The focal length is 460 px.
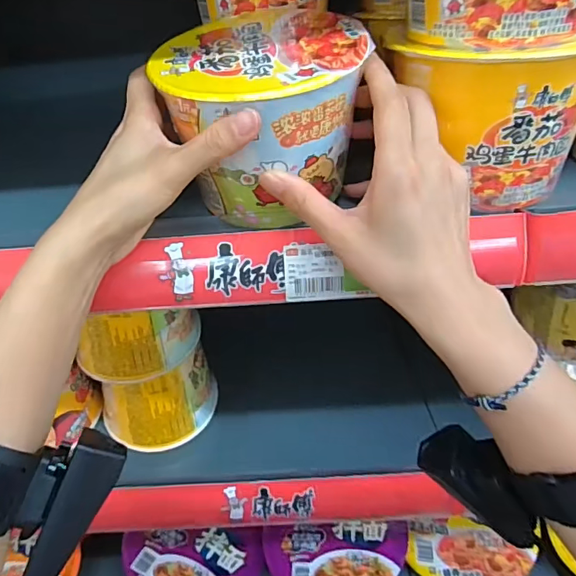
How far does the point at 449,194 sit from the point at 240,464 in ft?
1.18

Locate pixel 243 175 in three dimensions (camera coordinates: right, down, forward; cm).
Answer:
(-2.7, -6.9, 27.1)

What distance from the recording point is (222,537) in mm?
664

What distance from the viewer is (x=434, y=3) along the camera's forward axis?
0.25 m

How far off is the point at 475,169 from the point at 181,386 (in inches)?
13.73

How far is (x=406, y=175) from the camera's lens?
0.806 feet

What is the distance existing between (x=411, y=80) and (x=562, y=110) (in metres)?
0.08

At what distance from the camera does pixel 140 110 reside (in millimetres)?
259

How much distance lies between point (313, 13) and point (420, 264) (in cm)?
17.9

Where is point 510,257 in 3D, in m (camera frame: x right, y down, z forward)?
(0.143, -0.024, 0.323)

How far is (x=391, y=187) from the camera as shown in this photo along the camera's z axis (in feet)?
0.82

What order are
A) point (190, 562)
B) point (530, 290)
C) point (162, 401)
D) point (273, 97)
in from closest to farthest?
point (273, 97), point (530, 290), point (162, 401), point (190, 562)

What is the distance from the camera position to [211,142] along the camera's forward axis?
0.766 feet

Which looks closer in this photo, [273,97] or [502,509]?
[273,97]

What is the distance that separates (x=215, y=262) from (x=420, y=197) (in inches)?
5.30

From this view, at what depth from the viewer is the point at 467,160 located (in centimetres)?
29.3

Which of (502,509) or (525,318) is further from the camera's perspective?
(525,318)

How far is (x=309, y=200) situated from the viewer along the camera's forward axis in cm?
26.4

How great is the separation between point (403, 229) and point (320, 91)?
86mm

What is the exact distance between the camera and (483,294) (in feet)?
0.91

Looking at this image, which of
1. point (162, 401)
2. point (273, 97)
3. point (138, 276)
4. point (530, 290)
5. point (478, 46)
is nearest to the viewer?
point (273, 97)

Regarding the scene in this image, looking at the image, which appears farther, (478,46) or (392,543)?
(392,543)

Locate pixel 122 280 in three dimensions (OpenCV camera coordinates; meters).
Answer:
(-0.110, -0.006, 0.300)
